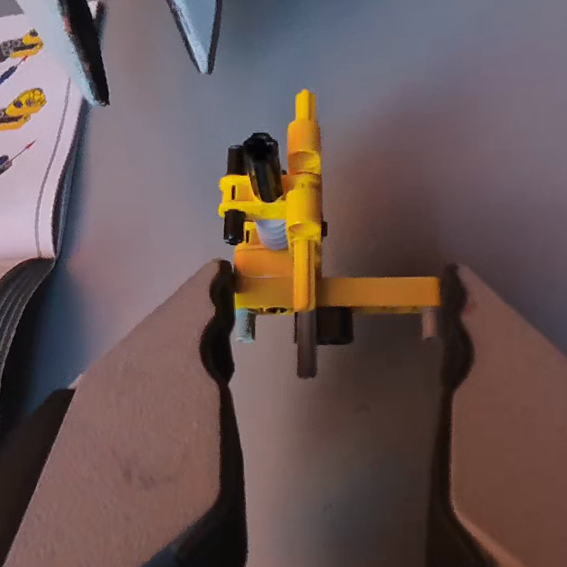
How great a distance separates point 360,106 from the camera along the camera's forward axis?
204 mm

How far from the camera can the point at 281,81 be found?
0.22 m

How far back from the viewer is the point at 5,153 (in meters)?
0.23

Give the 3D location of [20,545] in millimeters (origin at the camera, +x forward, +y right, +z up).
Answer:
(70, -31, -32)

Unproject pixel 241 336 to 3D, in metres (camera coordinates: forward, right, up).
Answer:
(0.155, -0.010, -0.015)

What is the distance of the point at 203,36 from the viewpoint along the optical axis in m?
0.17

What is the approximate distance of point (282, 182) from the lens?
5.27 inches

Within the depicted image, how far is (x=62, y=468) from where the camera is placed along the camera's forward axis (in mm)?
80

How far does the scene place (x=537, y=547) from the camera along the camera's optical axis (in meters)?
0.06

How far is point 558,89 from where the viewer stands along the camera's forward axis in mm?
188

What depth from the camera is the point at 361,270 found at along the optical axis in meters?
0.18
